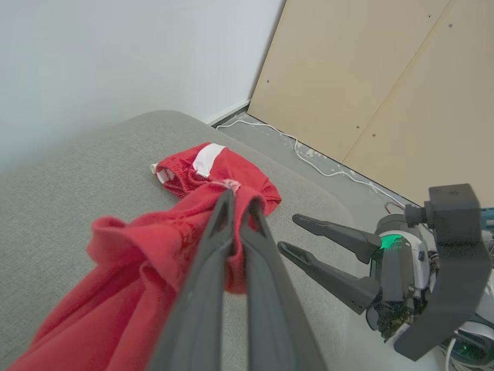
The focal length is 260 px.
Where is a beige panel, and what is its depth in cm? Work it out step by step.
Pixel: (400, 65)
Opposite edges: (282, 11), (401, 74)
Size in the image = sqrt((401 - 282)^2 + (74 - 11)^2) = 135 px
True size ≈ 56.3 cm
Distance from the camera = focal length * true size / size in the image = 260 * 56.3 / 135 = 108.4 cm
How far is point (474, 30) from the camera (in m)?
0.873
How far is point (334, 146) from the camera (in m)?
1.311
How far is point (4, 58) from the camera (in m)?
0.375
